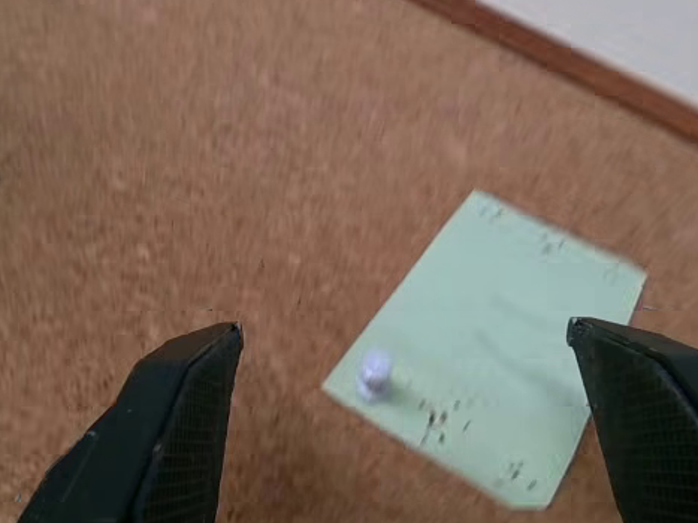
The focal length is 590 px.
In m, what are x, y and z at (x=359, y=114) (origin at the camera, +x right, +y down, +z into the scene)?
(0.003, -0.045, 0.184)

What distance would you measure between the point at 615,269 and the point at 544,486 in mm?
65

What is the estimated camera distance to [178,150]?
0.540ft

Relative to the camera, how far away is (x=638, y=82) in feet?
0.682

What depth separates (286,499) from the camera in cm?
10.8

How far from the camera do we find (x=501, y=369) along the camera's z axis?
0.428 ft

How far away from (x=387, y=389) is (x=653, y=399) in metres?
0.058

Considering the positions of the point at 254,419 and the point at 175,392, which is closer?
the point at 175,392

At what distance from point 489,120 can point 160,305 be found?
4.61 inches

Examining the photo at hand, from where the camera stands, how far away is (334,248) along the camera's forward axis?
14.8 centimetres

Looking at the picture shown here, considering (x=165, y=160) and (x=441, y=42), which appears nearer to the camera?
(x=165, y=160)

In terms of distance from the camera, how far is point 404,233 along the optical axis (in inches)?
6.05

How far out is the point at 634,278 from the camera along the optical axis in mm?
152

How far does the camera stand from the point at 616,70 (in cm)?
21.1

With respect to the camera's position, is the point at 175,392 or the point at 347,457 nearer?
the point at 175,392

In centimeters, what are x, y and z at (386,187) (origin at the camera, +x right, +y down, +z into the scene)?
(1.0, -2.0, 16.4)

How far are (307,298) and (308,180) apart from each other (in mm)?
40

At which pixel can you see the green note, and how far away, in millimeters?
(489, 359), 132 millimeters
